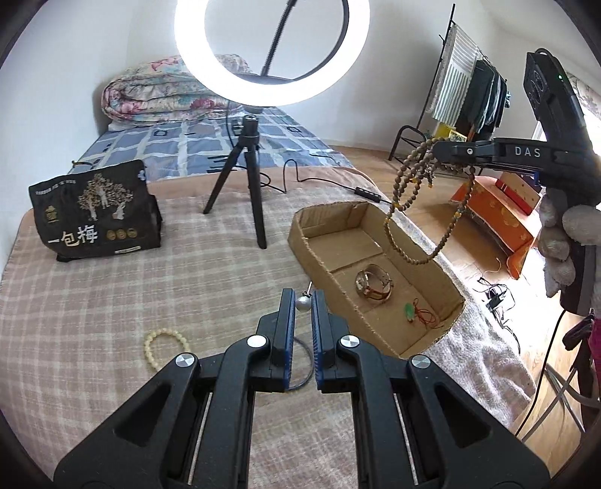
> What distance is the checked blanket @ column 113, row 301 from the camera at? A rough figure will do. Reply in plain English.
In camera coordinates, the checked blanket @ column 113, row 301 has a depth of 9 inches.
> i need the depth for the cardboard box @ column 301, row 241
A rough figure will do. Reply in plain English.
The camera is separated from the cardboard box @ column 301, row 241 by 13 inches.
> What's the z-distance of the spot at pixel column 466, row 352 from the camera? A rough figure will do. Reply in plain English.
The scene depth at the spot at pixel column 466, row 352 is 11 inches.
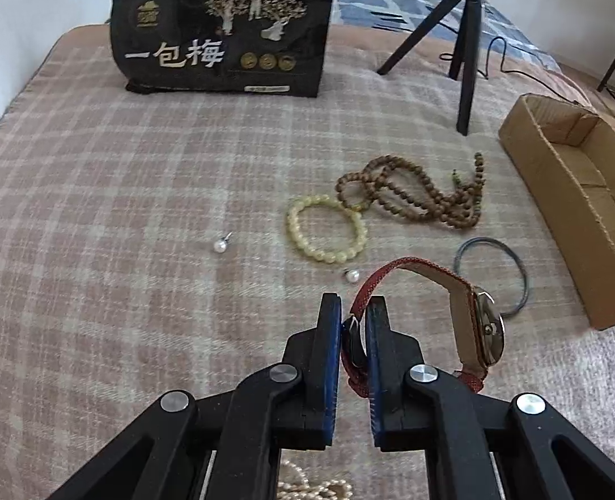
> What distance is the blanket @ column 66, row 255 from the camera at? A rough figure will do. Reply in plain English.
In camera coordinates, the blanket @ column 66, row 255 has a depth of 9 inches.
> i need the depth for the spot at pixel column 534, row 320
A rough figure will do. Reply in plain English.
The camera is separated from the spot at pixel column 534, row 320 by 9 inches.
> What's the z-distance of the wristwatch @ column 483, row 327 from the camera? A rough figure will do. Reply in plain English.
The scene depth at the wristwatch @ column 483, row 327 is 4 inches.
